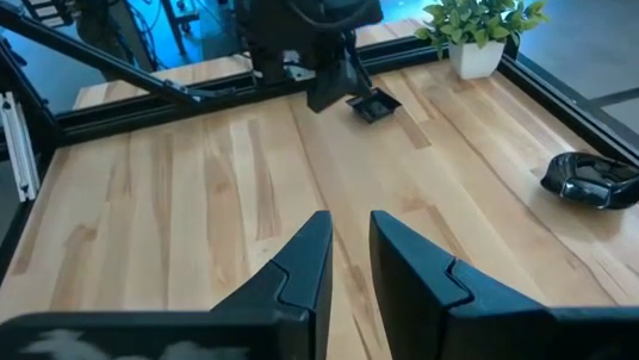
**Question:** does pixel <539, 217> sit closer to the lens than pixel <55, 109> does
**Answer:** Yes.

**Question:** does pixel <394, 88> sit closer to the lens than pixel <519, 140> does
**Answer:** No.

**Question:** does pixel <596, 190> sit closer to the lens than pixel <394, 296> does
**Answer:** No.

